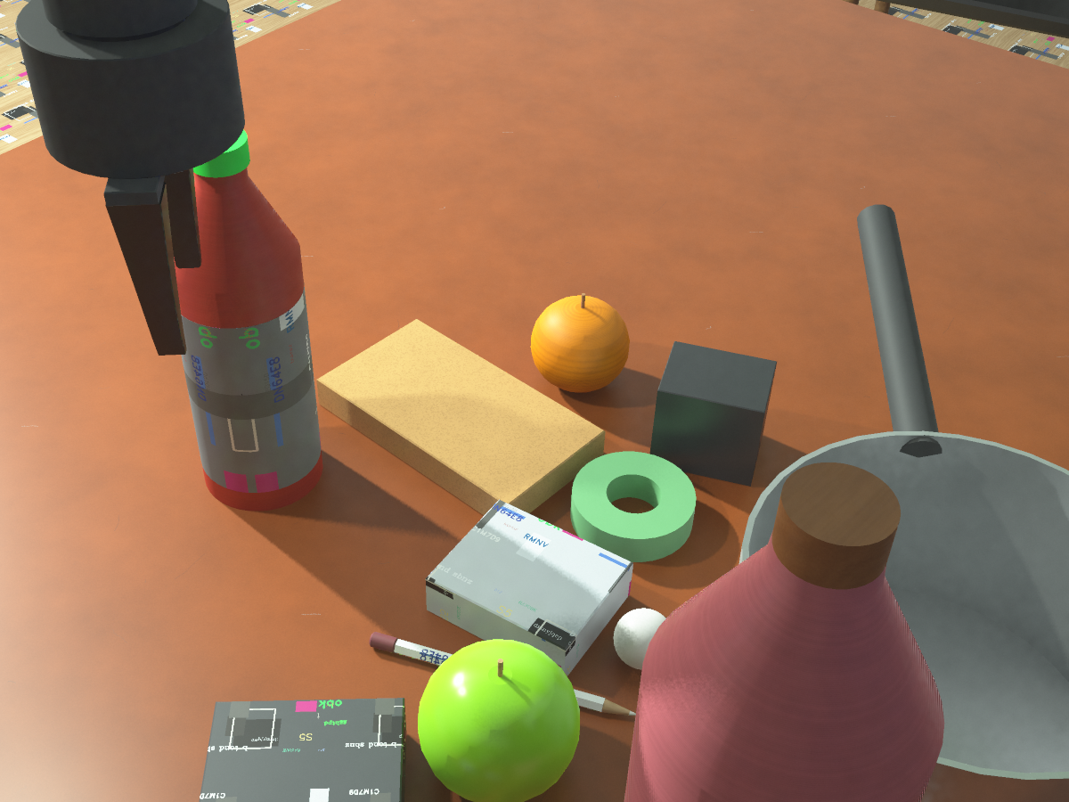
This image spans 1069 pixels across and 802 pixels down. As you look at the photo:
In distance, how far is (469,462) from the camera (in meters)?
0.755

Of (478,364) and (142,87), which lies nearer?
(142,87)

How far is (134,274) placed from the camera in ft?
1.624

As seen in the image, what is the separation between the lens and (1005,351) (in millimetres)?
887

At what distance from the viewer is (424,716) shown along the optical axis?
587 millimetres

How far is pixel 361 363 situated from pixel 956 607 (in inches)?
15.15

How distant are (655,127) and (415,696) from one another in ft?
2.028

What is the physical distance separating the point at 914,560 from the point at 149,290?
42.6 centimetres

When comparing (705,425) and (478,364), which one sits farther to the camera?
(478,364)

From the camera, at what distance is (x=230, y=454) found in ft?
2.367

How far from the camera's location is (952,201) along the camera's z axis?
3.391ft

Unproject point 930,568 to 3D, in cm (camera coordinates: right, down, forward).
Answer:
(21.4, 9.0, 69.9)

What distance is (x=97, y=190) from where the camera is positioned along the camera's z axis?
3.305ft

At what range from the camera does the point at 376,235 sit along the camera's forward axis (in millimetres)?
971

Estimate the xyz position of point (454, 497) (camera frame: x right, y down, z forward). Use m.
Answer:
(-0.047, 0.057, 0.763)

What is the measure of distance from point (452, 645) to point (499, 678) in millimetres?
105

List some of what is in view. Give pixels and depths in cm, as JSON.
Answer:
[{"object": "box", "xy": [529, 585], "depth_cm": 67.8}]

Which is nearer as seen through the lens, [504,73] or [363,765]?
[363,765]
